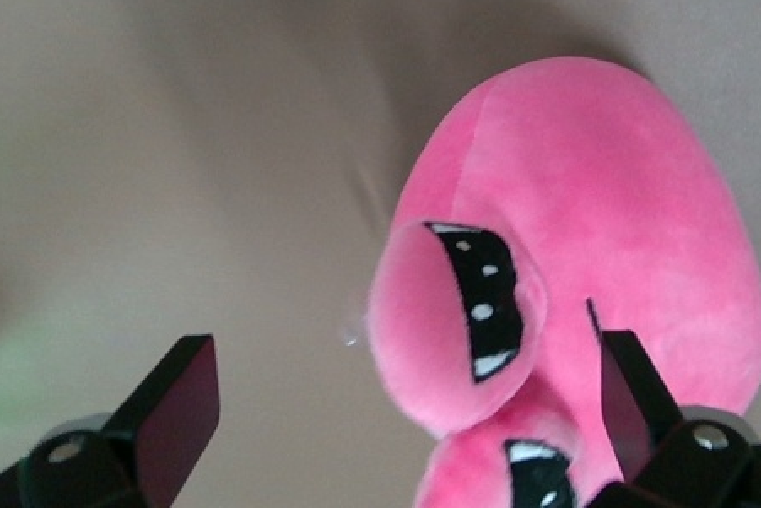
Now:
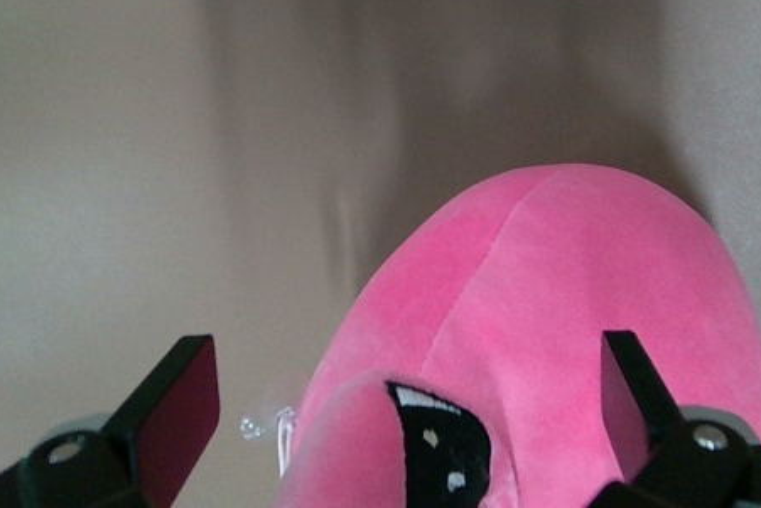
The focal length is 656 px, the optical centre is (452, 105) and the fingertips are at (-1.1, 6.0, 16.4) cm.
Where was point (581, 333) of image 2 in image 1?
[557, 160]
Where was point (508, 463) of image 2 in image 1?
[527, 259]
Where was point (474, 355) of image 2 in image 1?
[482, 201]
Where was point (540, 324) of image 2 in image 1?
[524, 165]
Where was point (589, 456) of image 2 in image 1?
[583, 241]
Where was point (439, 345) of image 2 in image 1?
[457, 203]
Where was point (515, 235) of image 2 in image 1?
[491, 114]
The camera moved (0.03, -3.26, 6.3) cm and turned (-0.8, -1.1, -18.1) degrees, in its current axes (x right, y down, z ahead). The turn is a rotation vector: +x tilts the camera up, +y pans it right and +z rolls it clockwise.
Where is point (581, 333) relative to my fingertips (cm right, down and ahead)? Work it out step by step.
In image 1: (557, 160)
Lens distortion: small
Corrected for the turn = (557, 160) rotated by (0.8, 1.1, 18.1) degrees = (549, 183)
Shift in y = 183 - 333 = -150 px
Pixels from centre = 183 - 105 = 78 px
Depth = (focal length × move down - pixels from centre × move ahead) / shift = (656 × (-3.26) - 78 × 6.3) / (-150) = (-2138.56 - 491.4) / (-150) = -2629.96 / (-150) = 17.5 cm
Right of the camera = (x - centre x) × depth / focal length = (581 - 452) × 17.5 / 656 = 3.4 cm
Down from the camera = (y - centre y) × depth / focal length = (333 - 105) × 17.5 / 656 = 6.1 cm
From the fingertips = (right, down, depth) - fingertips = (3.4, 6.1, 17.5) - (-1.1, 6.0, 16.4) = (4.5, 0.1, 1.1) cm
Would closing now pinch that exact spot? maybe
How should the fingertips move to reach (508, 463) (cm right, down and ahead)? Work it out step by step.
In image 1: (527, 259)
Lens distortion: small
Corrected for the turn = (527, 259) rotated by (0.8, 1.1, 18.1) degrees = (489, 267)
Shift in y = 267 - 463 = -196 px
Pixels from centre = 267 - 105 = 162 px
Depth = (focal length × move down - pixels from centre × move ahead) / shift = (656 × (-3.26) - 162 × 6.3) / (-196) = (-2138.56 - 1020.6) / (-196) = -3159.16 / (-196) = 16.1 cm
Right of the camera = (x - centre x) × depth / focal length = (508 - 452) × 16.1 / 656 = 1.4 cm
Down from the camera = (y - centre y) × depth / focal length = (463 - 105) × 16.1 / 656 = 8.8 cm
From the fingertips = (right, down, depth) - fingertips = (1.4, 8.8, 16.1) - (-1.1, 6.0, 16.4) = (2.5, 2.8, -0.3) cm
Would closing now pinch that exact spot? no
